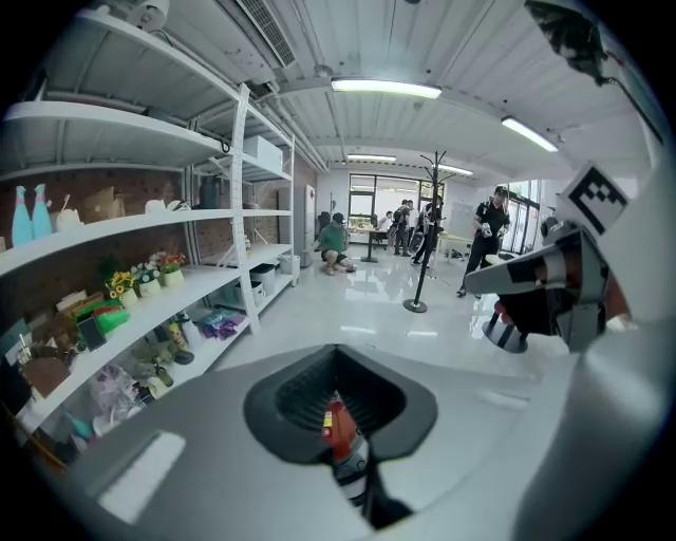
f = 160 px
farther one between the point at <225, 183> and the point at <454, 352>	The point at <225, 183>.
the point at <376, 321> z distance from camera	146 cm.
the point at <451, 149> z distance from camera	261 cm.
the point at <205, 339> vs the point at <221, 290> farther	The point at <221, 290>.
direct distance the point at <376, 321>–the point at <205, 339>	139 cm.
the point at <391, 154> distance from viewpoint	360 cm.
